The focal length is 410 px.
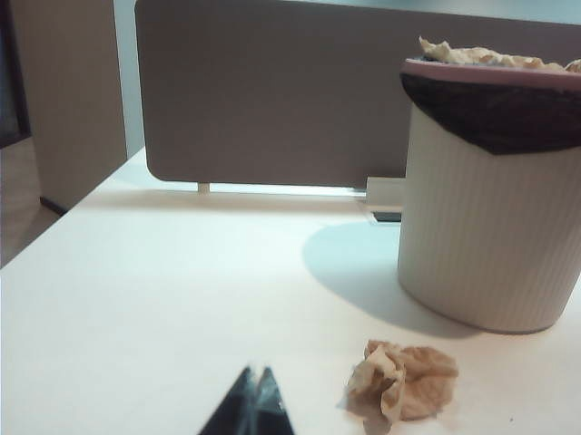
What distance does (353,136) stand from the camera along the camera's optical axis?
78.2 centimetres

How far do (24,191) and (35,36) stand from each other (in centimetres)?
119.5

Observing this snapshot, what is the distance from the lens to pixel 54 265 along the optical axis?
0.516 metres

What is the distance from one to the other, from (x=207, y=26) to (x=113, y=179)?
1.224 feet

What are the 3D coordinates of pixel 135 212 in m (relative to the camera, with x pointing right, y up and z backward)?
(-0.273, 0.010, -0.695)

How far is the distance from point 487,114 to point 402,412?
254 mm

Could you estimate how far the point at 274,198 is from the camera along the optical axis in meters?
0.801

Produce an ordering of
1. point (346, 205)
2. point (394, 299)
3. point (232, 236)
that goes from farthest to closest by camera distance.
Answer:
point (346, 205) > point (232, 236) > point (394, 299)

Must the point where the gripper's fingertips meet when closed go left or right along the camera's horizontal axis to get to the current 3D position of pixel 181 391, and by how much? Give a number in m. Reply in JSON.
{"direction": "left", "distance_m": 0.087}

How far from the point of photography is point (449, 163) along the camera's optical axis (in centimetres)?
40.1

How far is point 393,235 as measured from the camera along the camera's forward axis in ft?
2.193

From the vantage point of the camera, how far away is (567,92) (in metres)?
0.317

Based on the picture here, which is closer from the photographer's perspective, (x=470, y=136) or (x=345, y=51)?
(x=470, y=136)

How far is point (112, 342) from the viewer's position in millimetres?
390

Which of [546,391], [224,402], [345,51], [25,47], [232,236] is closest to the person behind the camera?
[224,402]

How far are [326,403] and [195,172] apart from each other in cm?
55.2

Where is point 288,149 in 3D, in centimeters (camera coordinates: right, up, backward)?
(-1.9, 13.2, -78.1)

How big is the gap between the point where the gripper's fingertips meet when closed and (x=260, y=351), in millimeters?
308

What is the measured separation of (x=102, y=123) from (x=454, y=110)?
1904mm

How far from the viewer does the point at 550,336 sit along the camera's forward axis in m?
0.438

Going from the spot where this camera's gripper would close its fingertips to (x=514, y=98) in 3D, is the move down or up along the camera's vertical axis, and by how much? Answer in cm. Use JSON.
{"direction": "up", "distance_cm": 13.5}

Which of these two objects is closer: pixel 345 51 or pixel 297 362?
pixel 297 362

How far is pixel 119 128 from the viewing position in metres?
1.866

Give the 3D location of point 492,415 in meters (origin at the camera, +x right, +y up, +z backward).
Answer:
(0.157, -0.159, -0.334)

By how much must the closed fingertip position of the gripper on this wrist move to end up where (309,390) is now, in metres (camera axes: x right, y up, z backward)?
(0.018, -0.107, -0.253)

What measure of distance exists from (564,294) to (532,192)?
139mm

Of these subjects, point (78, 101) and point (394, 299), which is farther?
point (78, 101)
